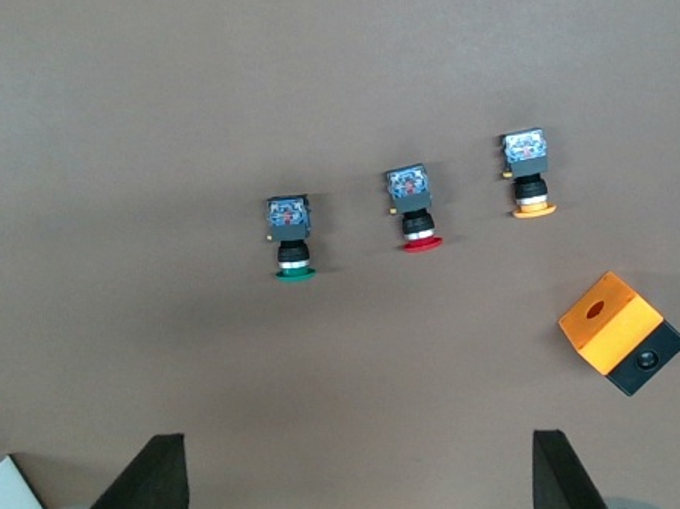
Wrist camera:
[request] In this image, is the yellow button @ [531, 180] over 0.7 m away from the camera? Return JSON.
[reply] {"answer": false}
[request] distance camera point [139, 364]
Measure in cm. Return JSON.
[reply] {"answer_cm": 62.9}
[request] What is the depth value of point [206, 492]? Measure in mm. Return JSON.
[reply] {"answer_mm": 662}
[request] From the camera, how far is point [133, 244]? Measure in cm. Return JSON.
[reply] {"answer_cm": 59.7}
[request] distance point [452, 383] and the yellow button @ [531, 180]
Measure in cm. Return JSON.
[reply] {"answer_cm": 22.2}
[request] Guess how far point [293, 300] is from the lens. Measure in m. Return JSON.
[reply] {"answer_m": 0.594}
